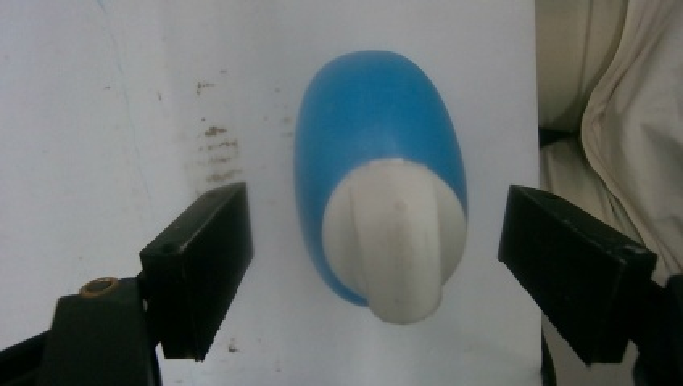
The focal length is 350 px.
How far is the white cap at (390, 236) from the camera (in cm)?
7.7
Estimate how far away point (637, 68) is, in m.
0.329
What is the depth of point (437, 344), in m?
0.289
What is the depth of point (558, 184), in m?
0.394
